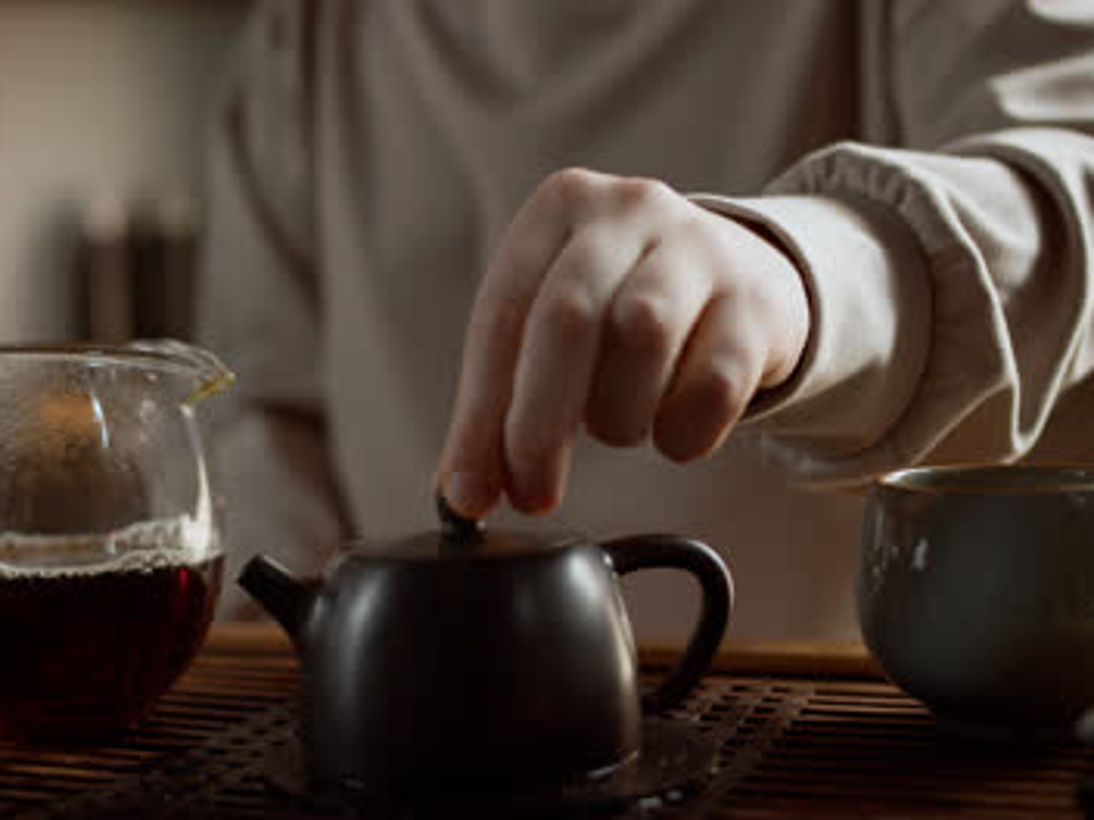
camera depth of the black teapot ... 22.6 inches
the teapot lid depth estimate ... 23.7 inches
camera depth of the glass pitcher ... 26.3 inches
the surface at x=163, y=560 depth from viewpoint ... 26.3 inches
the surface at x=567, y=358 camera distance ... 23.1 inches
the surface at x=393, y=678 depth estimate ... 22.8 inches
